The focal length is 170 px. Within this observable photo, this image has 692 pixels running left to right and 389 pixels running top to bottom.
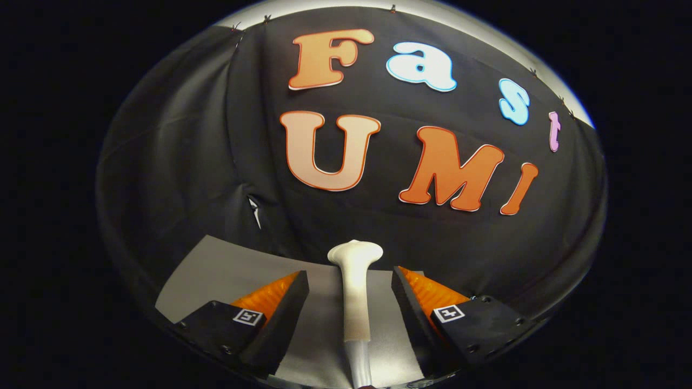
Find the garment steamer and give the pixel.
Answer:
(354, 291)

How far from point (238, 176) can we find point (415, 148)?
0.743 meters

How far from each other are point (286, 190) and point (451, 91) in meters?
0.806

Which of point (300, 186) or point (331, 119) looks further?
point (300, 186)

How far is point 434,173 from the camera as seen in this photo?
1.844 ft

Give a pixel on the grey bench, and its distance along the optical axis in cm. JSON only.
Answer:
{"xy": [226, 269], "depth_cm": 25.3}

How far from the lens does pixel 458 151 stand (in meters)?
0.500

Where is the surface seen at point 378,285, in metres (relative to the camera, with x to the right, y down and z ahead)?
(0.050, 0.189, 0.278)

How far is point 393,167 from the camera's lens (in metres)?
0.594

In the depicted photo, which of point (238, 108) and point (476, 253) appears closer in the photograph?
point (238, 108)

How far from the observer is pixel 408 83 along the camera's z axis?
426mm

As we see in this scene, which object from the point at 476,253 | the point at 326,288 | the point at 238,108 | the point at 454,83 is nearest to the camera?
the point at 326,288

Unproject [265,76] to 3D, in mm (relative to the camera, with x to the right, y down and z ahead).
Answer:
(-331, -531, 449)

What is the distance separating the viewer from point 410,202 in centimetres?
64.2

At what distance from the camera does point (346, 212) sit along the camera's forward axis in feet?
2.405

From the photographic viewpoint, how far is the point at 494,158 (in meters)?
0.464

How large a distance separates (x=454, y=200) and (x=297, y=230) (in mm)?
758

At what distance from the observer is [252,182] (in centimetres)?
70.3

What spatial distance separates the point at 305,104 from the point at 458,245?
94.4 centimetres
